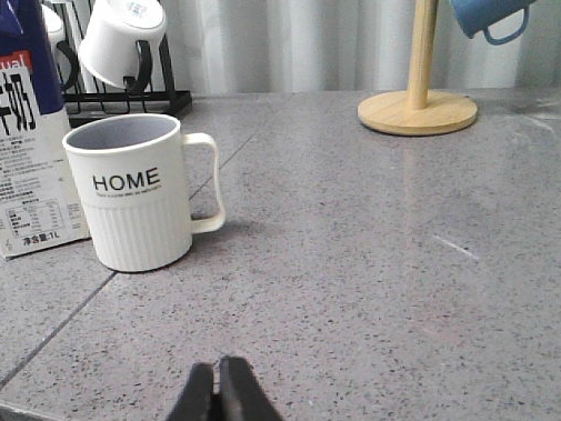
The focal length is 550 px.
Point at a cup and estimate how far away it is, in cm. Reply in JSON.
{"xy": [124, 158], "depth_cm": 35.0}
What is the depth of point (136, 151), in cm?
35.0
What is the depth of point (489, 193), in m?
0.446
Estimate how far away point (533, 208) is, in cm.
41.8
